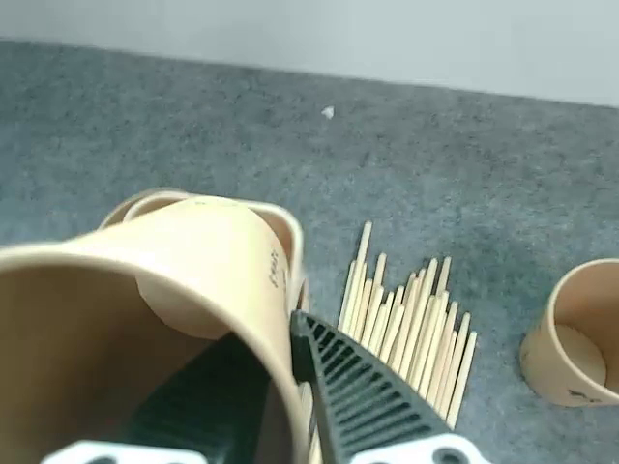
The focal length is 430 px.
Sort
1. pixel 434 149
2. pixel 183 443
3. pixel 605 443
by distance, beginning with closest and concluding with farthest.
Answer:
pixel 183 443 → pixel 605 443 → pixel 434 149

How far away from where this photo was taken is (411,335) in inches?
11.91

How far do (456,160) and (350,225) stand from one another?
11.0 centimetres

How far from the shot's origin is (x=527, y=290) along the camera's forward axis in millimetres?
316

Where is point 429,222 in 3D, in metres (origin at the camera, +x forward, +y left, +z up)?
(0.344, -0.086, 0.008)

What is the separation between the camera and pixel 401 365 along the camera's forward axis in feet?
0.964

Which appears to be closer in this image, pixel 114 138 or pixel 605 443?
pixel 605 443

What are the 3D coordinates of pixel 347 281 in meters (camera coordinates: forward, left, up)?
(0.324, -0.020, -0.037)

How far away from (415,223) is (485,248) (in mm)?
55

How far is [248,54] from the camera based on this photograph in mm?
439

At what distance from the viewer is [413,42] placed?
388 mm

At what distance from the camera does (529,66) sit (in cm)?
38.0

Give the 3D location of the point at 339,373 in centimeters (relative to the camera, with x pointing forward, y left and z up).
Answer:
(10.1, -0.4, -3.3)

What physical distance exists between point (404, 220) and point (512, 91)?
0.566ft

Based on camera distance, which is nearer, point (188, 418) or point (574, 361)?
point (188, 418)

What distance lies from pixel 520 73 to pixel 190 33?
317 millimetres

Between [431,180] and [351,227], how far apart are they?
80 millimetres

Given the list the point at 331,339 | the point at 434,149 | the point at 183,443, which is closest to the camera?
the point at 183,443

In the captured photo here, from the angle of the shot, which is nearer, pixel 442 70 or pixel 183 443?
pixel 183 443

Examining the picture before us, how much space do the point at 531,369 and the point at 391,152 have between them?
0.199 metres

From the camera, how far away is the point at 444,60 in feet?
1.298

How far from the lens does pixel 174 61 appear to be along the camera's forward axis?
1.444ft

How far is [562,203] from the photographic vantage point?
348 mm
